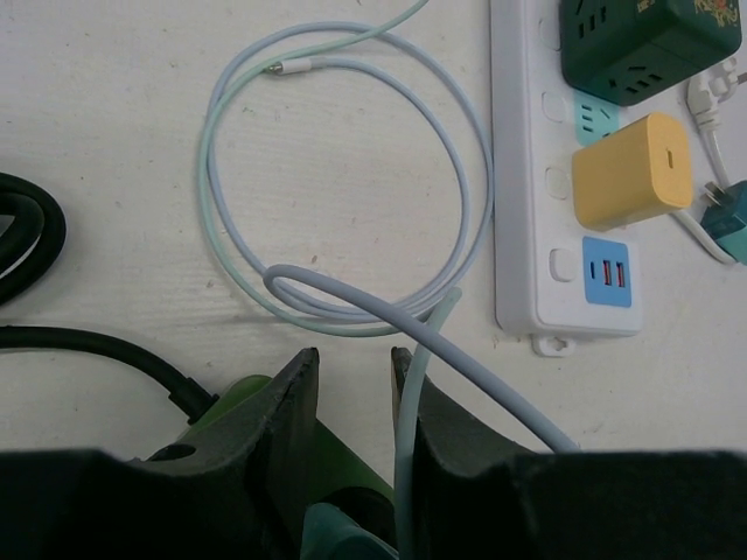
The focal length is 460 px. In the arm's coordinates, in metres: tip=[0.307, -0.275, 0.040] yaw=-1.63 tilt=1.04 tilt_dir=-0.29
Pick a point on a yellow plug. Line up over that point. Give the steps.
Yellow plug: at (634, 175)
Where the gripper would land: (320, 357)
Gap right in the picture ≈ 0.124 m
Gap up in the picture ≈ 0.078 m
Picture right, in the arm's axes = (cos(yaw), sin(yaw)) = (cos(-1.63), sin(-1.63)) = (-0.059, -0.998)
Picture up, in the arm's axes = (-sin(yaw), cos(yaw)) = (0.998, -0.059)
Move = gap right × picture right + gap up × picture up = 0.124 × (-0.059, -0.998) + 0.078 × (0.998, -0.059) = (0.071, -0.128) m
Target = tip + move = (0.307, -0.275) + (0.071, -0.128) = (0.378, -0.403) m
Length of the move = √(0.071² + (-0.128)²) = 0.146 m
Lined up to begin with (within 0.02 m)? 0.146 ≥ 0.02, so no
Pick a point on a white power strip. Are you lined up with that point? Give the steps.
White power strip: at (566, 282)
Where the gripper would land: (320, 357)
Gap right in the picture ≈ 0.112 m
Gap up in the picture ≈ 0.036 m
Picture right, in the arm's axes = (cos(yaw), sin(yaw)) = (cos(-1.63), sin(-1.63)) = (-0.059, -0.998)
Picture up, in the arm's axes = (-sin(yaw), cos(yaw)) = (0.998, -0.059)
Move = gap right × picture right + gap up × picture up = 0.112 × (-0.059, -0.998) + 0.036 × (0.998, -0.059) = (0.029, -0.114) m
Target = tip + move = (0.307, -0.275) + (0.029, -0.114) = (0.336, -0.389) m
Length of the move = √(0.029² + (-0.114)²) = 0.118 m
Lined up (within 0.02 m)? 0.118 ≥ 0.02, so no
